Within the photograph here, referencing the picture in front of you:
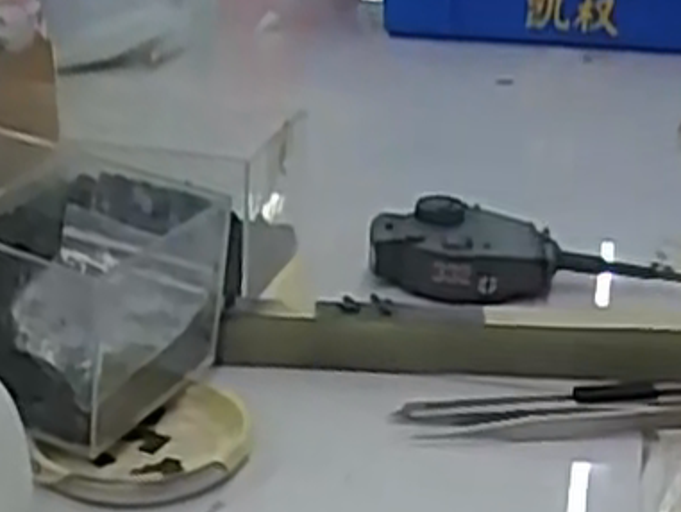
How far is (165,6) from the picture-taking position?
1.00 meters

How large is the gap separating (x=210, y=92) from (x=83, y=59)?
103 millimetres

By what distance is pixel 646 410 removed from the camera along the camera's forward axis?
50.6 cm

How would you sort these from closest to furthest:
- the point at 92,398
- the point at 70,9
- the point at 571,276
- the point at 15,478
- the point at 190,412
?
the point at 15,478 → the point at 92,398 → the point at 190,412 → the point at 571,276 → the point at 70,9

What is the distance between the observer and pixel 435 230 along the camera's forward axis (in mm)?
620

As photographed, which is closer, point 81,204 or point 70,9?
point 81,204

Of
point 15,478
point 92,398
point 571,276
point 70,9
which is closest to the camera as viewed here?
point 15,478

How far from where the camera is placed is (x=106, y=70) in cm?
100.3

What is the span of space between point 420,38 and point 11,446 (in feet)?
2.61

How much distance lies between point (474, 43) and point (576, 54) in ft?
0.28

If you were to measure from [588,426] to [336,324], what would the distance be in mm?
110

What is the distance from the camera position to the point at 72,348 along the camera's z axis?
1.514 feet

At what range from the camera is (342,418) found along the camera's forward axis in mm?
512

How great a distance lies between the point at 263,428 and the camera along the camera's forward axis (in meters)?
0.49

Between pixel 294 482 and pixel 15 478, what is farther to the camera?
pixel 294 482

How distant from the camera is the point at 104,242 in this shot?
52.5 centimetres

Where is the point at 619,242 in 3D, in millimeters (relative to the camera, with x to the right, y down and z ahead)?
(275, -13, 1295)

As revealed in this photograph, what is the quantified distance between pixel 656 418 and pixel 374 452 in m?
0.11

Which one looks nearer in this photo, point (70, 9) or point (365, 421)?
point (365, 421)

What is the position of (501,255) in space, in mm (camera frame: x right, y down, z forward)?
(75, 0, 611)

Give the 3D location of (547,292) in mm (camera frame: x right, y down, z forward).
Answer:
(98, 17, 623)

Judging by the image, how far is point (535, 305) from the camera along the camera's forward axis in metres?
0.61

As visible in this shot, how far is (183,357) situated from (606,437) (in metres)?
0.17
